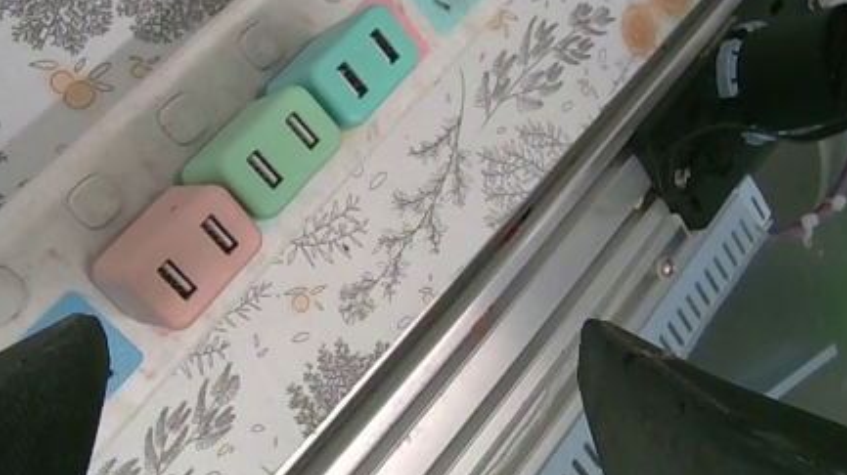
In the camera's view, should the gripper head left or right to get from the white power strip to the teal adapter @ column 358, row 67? Right
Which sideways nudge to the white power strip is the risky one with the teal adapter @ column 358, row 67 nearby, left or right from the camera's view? Right
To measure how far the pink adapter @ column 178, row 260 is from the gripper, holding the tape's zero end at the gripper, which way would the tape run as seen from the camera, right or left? Left
